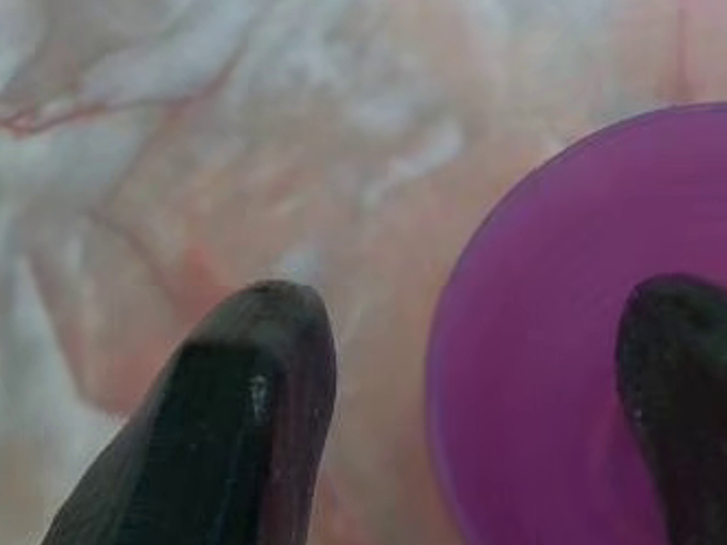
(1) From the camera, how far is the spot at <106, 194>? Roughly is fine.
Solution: 10 inches
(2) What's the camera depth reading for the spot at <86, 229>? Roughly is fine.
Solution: 10 inches
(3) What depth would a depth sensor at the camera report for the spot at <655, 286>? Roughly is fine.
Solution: 4 inches
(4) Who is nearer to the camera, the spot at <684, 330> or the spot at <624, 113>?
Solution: the spot at <684, 330>
